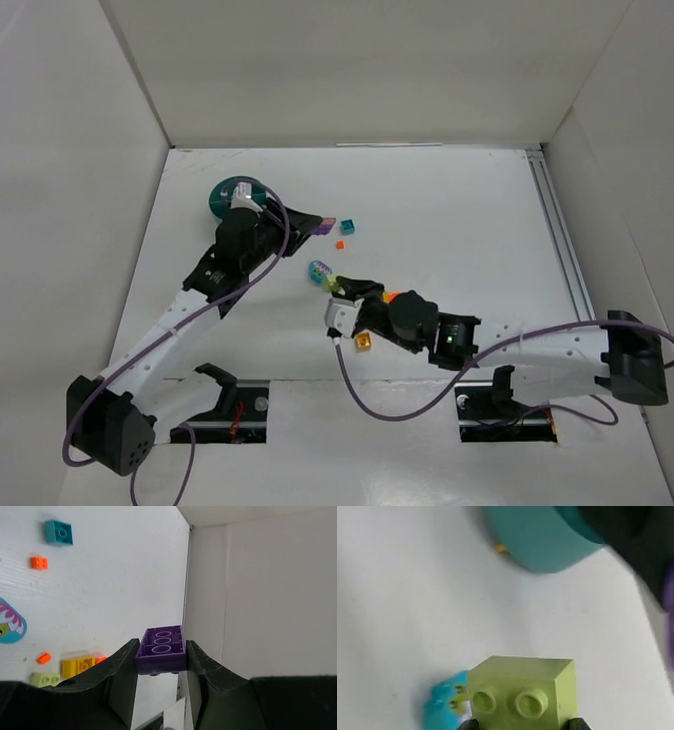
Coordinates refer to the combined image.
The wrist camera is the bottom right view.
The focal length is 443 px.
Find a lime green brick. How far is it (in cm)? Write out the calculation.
Pixel: (523, 717)
Edge pixels: (477, 718), (566, 722)
Span in pixels = √((566 - 477)² + (722 - 718)²) = 89 px
Actual span ≈ 2.9 cm
Depth = focal length × actual span / span in pixels = 443 × 2.9 / 89 = 14.4 cm
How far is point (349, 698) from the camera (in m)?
0.33
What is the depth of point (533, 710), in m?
0.14
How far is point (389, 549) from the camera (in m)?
0.39
